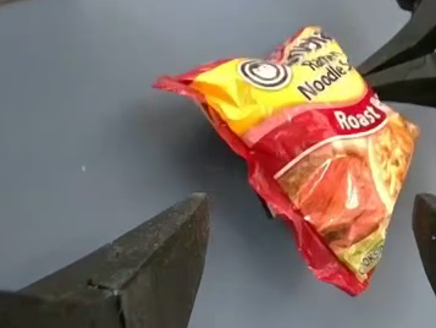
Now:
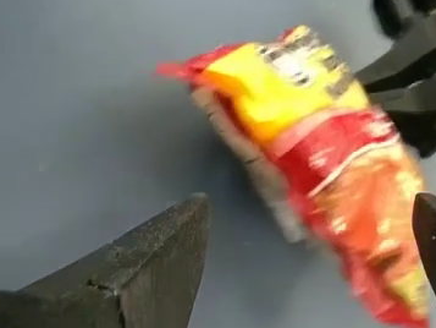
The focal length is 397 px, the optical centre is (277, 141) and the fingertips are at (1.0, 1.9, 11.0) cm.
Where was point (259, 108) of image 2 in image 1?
[235, 111]
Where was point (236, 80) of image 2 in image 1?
[219, 88]
